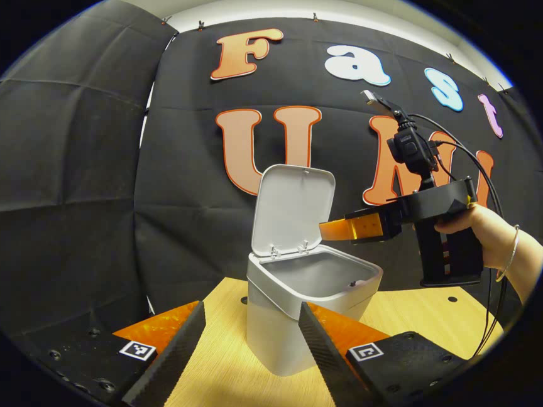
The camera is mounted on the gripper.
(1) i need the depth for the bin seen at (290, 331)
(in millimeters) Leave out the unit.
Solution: 257
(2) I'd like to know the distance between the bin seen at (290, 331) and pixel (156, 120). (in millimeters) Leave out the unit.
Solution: 808
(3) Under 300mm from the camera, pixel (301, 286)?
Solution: No.
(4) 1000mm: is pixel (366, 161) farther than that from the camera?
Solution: No.
